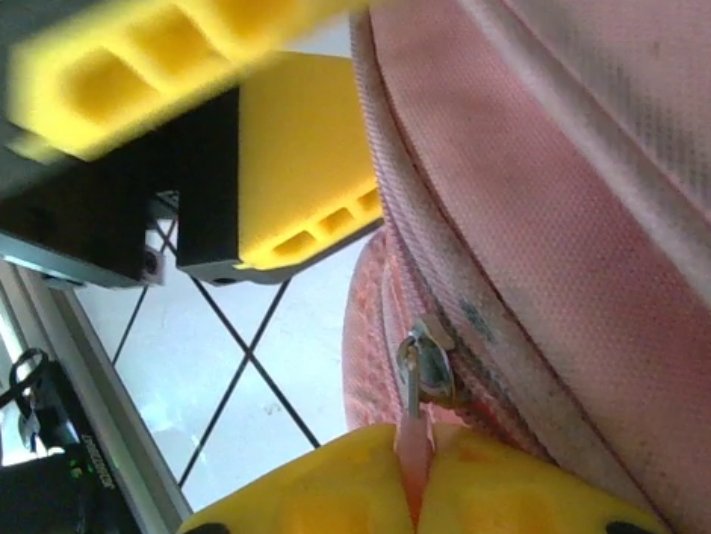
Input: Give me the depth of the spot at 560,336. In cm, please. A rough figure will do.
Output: 8 cm.
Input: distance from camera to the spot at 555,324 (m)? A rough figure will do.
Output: 0.08 m.
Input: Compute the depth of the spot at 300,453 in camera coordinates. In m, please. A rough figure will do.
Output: 0.28 m.
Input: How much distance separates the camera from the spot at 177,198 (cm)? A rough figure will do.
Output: 15 cm.
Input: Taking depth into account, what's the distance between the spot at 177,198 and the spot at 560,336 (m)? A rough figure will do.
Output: 0.10 m.
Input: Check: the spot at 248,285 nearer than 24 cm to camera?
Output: No.
